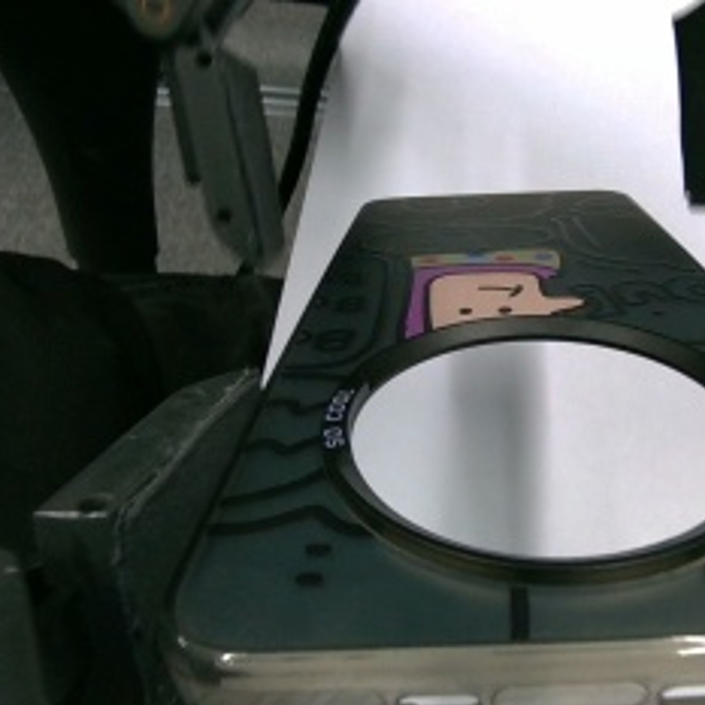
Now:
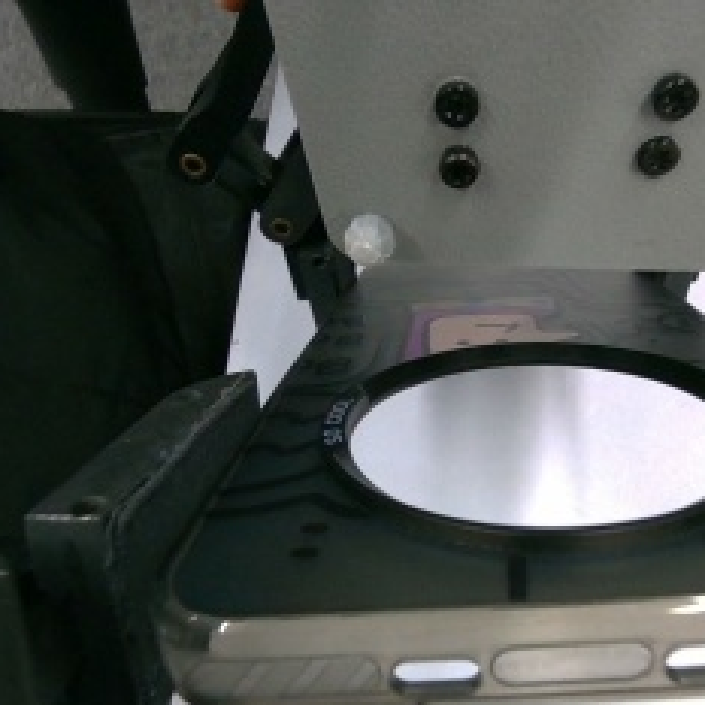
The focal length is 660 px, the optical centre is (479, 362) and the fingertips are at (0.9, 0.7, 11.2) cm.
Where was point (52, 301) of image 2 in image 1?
[52, 396]
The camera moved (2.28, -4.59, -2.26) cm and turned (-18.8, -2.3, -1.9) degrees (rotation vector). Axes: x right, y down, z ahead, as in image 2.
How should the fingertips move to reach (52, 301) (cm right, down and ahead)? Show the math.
Match in image 1: (52, 396)
Lens distortion: small
With the camera's turn undone = (52, 396) rotated by (18.8, 2.3, 1.9) degrees = (75, 162)
Shift in y = 162 - 301 = -139 px
Pixels from centre = 162 - 362 = -200 px
Depth = (focal length × move down - pixels from centre × move ahead) / shift = (660 × (-4.59) - (-200) × (-2.26)) / (-139) = (-3029.4 - 452) / (-139) = -3481.4 / (-139) = 25.0 cm
Right of the camera ≈ -16.3 cm
Down from the camera ≈ -2.4 cm
From the fingertips = (right, down, depth) - fingertips = (-16.3, -2.4, 25.0) - (0.9, 0.7, 11.2) = (-17.2, -3.1, 13.8) cm
Is that point where the fingertips would close? no
